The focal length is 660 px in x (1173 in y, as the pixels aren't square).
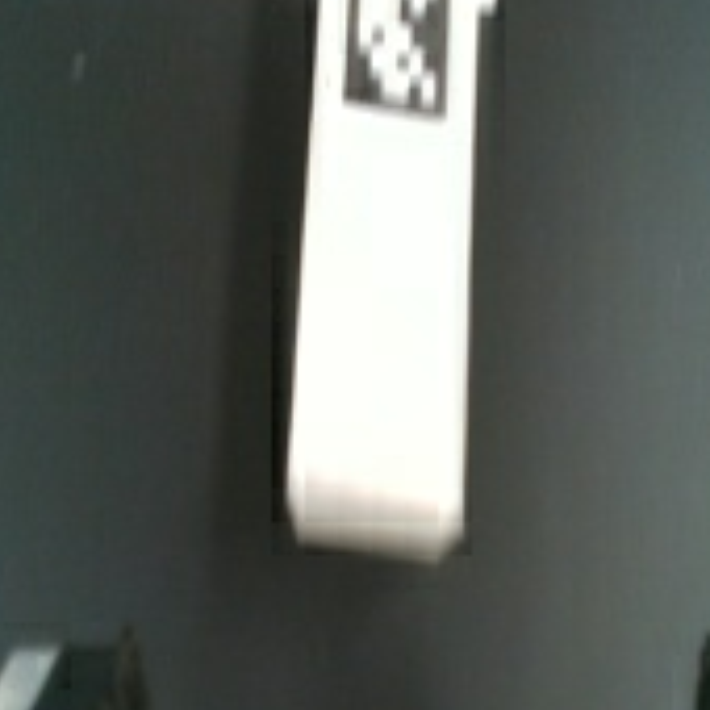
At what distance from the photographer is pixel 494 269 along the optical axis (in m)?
0.153

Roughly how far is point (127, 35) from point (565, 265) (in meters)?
0.108

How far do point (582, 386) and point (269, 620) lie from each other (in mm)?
76

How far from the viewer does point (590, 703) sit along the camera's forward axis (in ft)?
0.451

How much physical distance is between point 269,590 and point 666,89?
11.7 cm

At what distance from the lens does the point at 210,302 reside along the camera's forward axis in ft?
0.492

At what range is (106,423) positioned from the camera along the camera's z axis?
0.146 metres

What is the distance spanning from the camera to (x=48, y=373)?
14.7 centimetres

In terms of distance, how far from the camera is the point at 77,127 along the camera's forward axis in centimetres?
15.5

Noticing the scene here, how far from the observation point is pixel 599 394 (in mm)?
149

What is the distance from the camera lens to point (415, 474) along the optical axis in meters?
0.117

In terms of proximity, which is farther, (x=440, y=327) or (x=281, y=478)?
(x=281, y=478)

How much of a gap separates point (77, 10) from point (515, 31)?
0.348 feet

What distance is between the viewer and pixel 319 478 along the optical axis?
0.117 metres

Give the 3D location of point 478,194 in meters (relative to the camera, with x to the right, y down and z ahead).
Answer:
(0.029, -0.022, 0.156)

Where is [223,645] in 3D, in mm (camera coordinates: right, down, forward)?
(-27, 34, 139)

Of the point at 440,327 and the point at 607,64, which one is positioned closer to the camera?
the point at 440,327

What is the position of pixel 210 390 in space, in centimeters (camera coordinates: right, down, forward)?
(-3.2, 0.4, 14.7)

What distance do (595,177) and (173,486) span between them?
0.106 m

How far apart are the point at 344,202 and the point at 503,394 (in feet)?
0.157

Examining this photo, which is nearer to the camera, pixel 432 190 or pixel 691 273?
pixel 432 190
